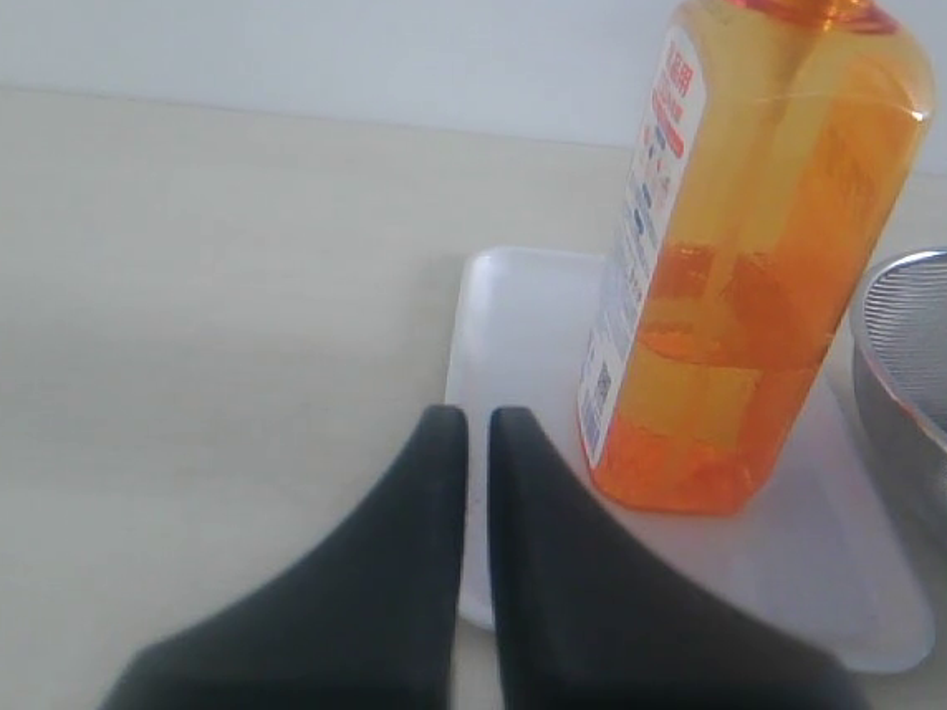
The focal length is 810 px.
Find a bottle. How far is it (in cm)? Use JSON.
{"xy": [792, 110], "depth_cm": 23.2}
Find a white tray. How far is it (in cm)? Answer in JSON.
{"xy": [810, 560], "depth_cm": 33.1}
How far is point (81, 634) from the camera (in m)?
0.274
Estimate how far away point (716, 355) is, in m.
0.284
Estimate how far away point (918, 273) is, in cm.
38.2
